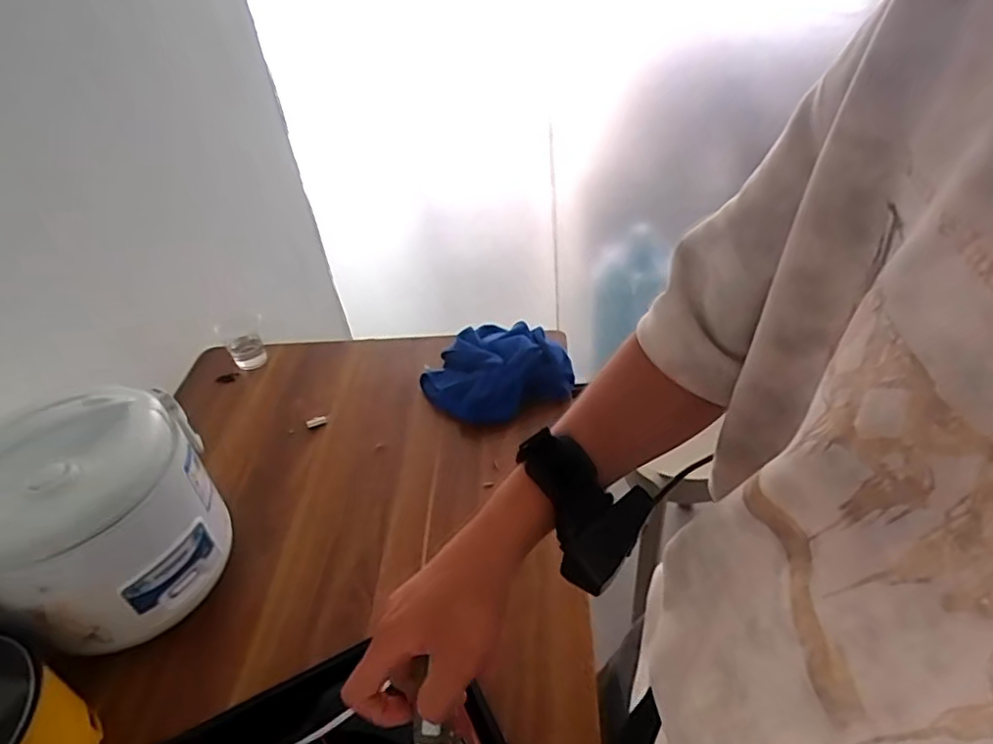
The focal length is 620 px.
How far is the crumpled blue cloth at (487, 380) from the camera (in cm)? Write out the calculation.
Opposite edges: (419, 377), (574, 377)
True span ≈ 22.3 cm
Span in the image = 574 - 419 = 155 px
Distance = focal length * true span / span in the image = 620 * 22.3 / 155 = 89.2 cm
